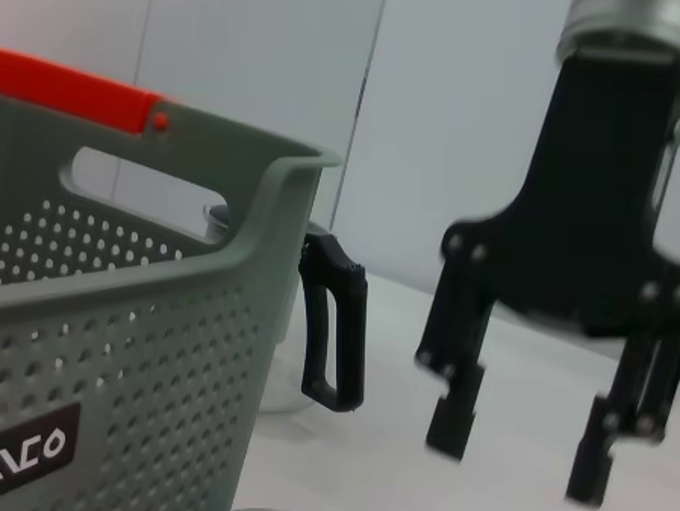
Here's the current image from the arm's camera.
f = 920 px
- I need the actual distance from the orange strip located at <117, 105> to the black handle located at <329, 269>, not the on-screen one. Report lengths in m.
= 0.165
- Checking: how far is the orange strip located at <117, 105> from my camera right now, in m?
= 0.488
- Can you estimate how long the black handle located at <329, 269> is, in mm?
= 107
